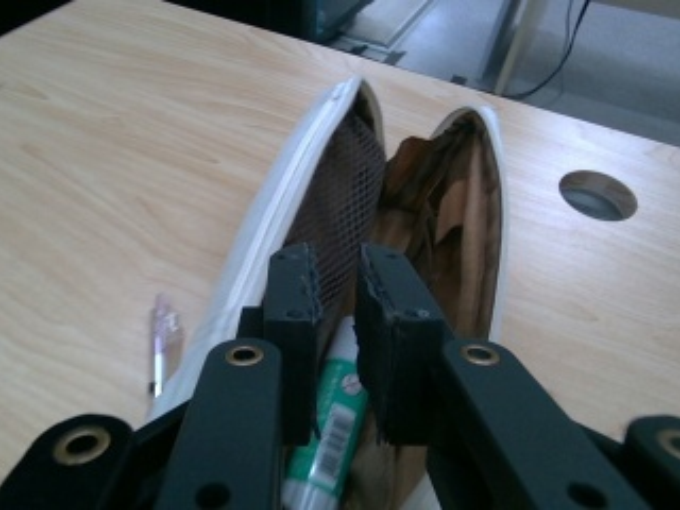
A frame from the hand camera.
farther object (the white pouch at 273,228 | the green-and-white tube at 330,419) ... green-and-white tube
the point at 525,77 or the point at 447,411 farther away ... point at 525,77
the point at 124,375 distance from lens (centimeters) ... 22.7
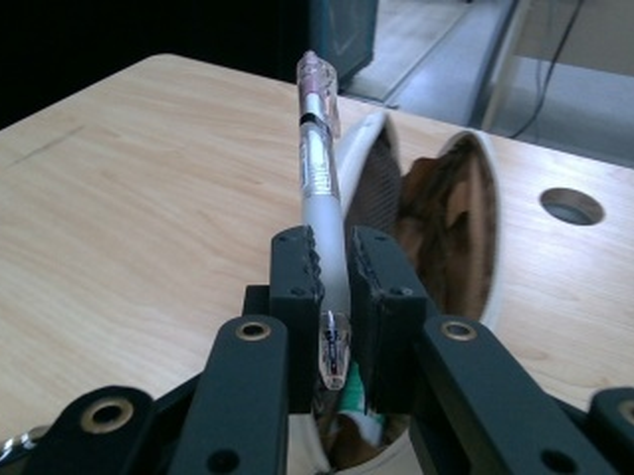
farther object (the point at 539,99 | the point at 375,254) ... point at 539,99
the point at 131,30 or the point at 258,355 farther away ... point at 131,30
the point at 129,54 distance from lens (centimeters) ... 118.9
